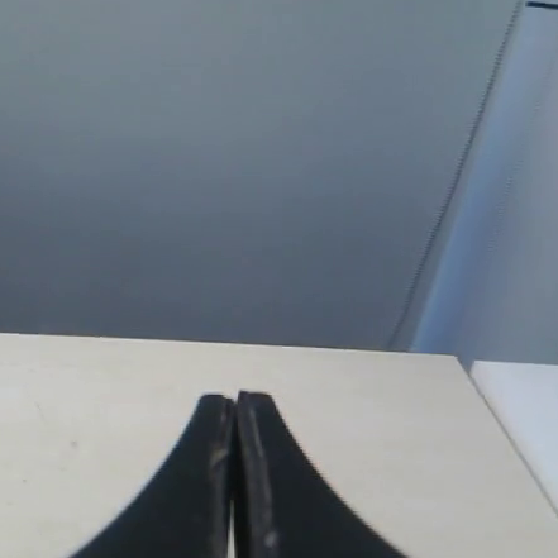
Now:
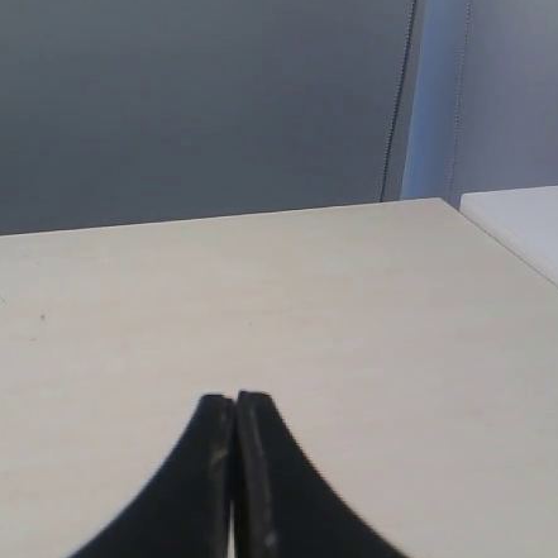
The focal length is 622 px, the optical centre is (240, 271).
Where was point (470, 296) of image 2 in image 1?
[460, 489]
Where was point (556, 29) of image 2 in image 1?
out of view
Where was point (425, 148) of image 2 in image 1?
[450, 279]
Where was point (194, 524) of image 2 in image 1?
on the gripper
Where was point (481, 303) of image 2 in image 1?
[469, 499]
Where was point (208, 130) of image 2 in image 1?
[248, 234]
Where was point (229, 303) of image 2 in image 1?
hidden
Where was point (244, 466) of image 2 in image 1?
on the gripper
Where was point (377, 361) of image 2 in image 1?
hidden
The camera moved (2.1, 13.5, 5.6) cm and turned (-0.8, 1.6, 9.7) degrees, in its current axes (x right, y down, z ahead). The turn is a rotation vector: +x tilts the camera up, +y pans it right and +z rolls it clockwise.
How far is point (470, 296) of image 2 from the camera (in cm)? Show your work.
In image 1: (460, 489)
Lens distortion: small
Corrected for the turn = (460, 489) rotated by (0.8, -1.6, -9.7) degrees = (472, 439)
Disparity in y = 439 - 296 = 143 px
Pixels from centre = 439 - 271 = 168 px
Depth = (focal length * move down - pixels from centre * move ahead) / disparity = (622 * 13.5 - 168 * 5.6) / 143 = (8397 - 940.8) / 143 = 7456.2 / 143 = 52.1 cm
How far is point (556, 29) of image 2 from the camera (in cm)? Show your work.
In image 1: out of view, so can't triangulate
Depth ≈ 87.3 cm
